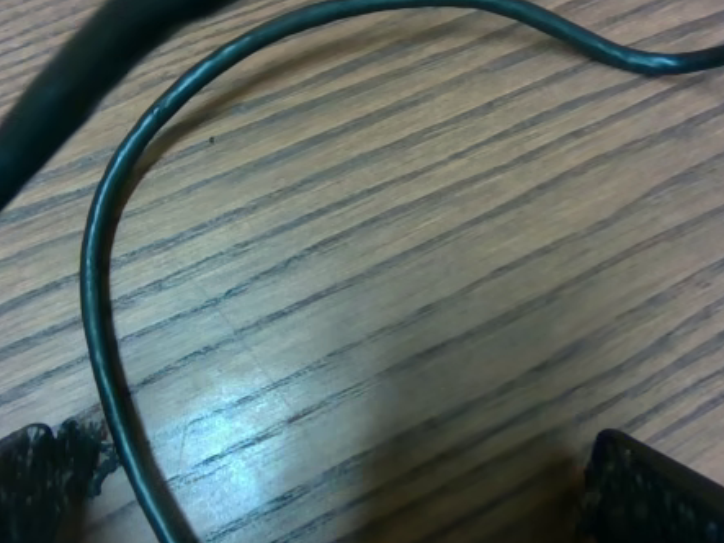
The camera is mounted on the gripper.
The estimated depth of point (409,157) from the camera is twelve centimetres.
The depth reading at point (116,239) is eleven centimetres.
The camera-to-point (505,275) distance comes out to eleven centimetres.
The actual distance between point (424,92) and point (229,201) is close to five centimetres.
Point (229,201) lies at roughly eleven centimetres from the camera.
